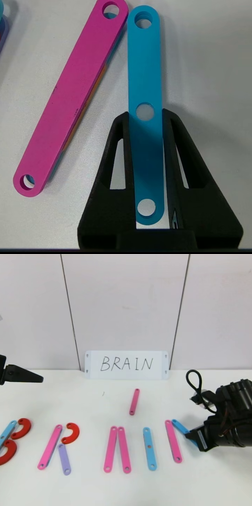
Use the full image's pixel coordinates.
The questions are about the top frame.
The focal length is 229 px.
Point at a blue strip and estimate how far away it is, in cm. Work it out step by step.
Location: (145, 105)
Endpoints: (129, 115), (161, 115)
Span in pixels = 161 − 129 = 32 px
Real span ≈ 1.7 cm
Depth = focal length × real span / span in pixels = 229 × 1.7 / 32 = 12.2 cm
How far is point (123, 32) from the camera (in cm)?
13.7
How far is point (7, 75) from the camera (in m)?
0.15
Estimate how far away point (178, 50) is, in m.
0.13
